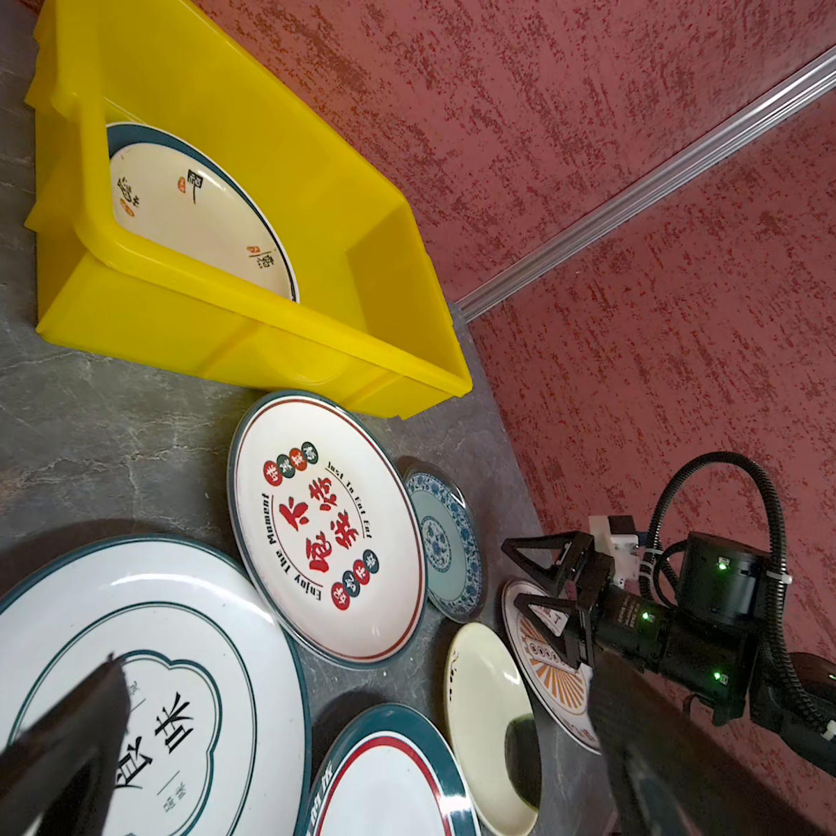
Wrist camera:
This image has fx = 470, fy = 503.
**By how much, and which way, is the plastic bin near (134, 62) off to the side of the gripper?**
The side-to-side move that centers the gripper on the plastic bin is 16.1 centimetres left.

**Along the approach direction, how far is the plastic bin past the fingertips?**
In the pointing direction, the distance still to close between the jaws and the plastic bin is 36.0 centimetres.

**Tool tip moves 6 centimetres along its heading. Still short of the teal-rimmed plate near (389, 785) afterwards? (yes/no)**
Yes.

**How far laterally do the gripper fingers have to travel to be aligned with the cream plate near (320, 509)?**
Compared with the fingertips, the cream plate near (320, 509) sits off to the side by 2.7 centimetres left.

**Is the teal-rimmed plate near (389, 785) right of the gripper or left of it?**
With respect to the fingers, the teal-rimmed plate near (389, 785) is located on the right.

**In the wrist cam, what up/down offset separates the end effector's pointing axis from the teal-rimmed plate near (389, 785)?**
Measured in the wrist cam image, the teal-rimmed plate near (389, 785)'s vertical distance from the end effector's aim line is 25.9 centimetres down.

**Along the approach axis only, how far from the fingertips to the cream plate near (320, 509)?**
To be level with the cream plate near (320, 509), the gripper must still advance 23.6 centimetres.

